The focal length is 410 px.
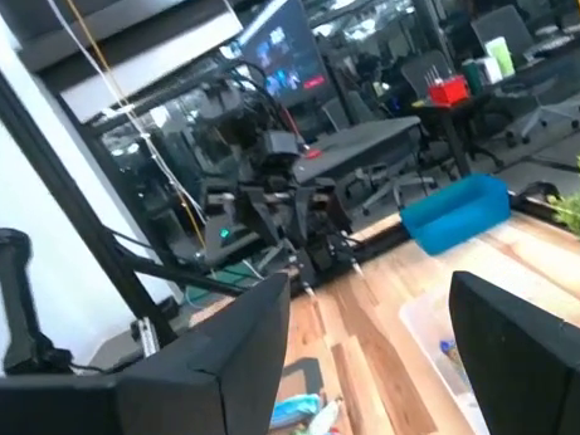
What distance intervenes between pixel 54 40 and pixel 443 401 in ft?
12.445

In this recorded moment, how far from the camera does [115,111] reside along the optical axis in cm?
360.8

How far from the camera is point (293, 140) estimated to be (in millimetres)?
532

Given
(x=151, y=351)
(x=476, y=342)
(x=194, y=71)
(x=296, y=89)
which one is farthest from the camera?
(x=194, y=71)

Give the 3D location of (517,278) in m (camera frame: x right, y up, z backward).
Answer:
(0.325, -0.087, -0.551)

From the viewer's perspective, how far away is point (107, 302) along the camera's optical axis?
382.9cm

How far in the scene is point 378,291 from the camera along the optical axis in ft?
2.359

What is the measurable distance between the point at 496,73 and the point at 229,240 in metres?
2.033

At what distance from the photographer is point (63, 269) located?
358.8 cm

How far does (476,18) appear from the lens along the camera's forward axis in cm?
347.4

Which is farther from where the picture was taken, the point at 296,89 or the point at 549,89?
the point at 549,89

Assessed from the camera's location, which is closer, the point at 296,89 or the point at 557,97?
the point at 296,89

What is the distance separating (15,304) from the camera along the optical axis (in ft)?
2.892

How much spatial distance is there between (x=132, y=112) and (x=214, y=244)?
2715mm

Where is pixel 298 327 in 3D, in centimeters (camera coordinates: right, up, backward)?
(1.8, -20.0, -74.3)

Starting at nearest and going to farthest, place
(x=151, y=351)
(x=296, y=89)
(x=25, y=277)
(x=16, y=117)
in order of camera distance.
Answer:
1. (x=16, y=117)
2. (x=151, y=351)
3. (x=25, y=277)
4. (x=296, y=89)

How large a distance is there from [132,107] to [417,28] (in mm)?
2570

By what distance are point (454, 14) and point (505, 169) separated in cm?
148.0

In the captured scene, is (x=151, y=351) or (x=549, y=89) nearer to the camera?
(x=151, y=351)

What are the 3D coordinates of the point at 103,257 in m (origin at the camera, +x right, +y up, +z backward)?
(-0.354, -0.076, -0.821)

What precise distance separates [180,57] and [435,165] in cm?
238.5

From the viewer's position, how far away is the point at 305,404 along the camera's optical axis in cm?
50.2

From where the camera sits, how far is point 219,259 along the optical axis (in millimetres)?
1236
